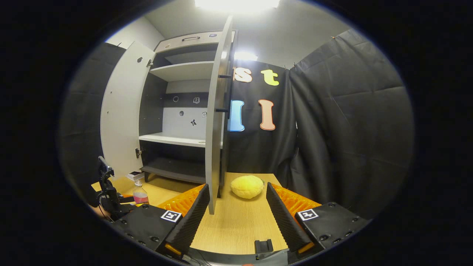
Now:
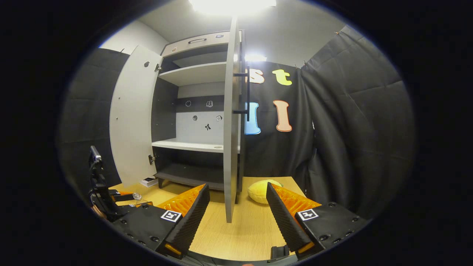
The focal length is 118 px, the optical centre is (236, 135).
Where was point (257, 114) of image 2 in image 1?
[242, 112]
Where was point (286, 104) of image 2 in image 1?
[271, 103]
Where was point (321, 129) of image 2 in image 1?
[304, 129]
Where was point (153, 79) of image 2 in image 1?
[144, 74]
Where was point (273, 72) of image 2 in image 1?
[262, 72]
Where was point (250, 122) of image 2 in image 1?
[234, 119]
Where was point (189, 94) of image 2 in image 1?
[177, 90]
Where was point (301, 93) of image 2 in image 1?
[287, 94]
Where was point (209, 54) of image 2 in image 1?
[200, 52]
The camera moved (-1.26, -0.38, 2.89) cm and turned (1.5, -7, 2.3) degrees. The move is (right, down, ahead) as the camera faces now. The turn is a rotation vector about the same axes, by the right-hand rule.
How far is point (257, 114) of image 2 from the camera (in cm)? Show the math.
In image 1: (242, 112)
Lens distortion: small
Corrected for the turn = (242, 112) rotated by (-1.5, 7, -2.3) degrees = (256, 114)
Parallax in x = 256 - 257 = -1 px, too small to triangulate
Depth by eye ≈ 88.9 cm
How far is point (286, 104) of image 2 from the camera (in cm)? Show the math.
In image 1: (271, 103)
Lens distortion: too large to triangulate
Depth by eye ≈ 90.3 cm
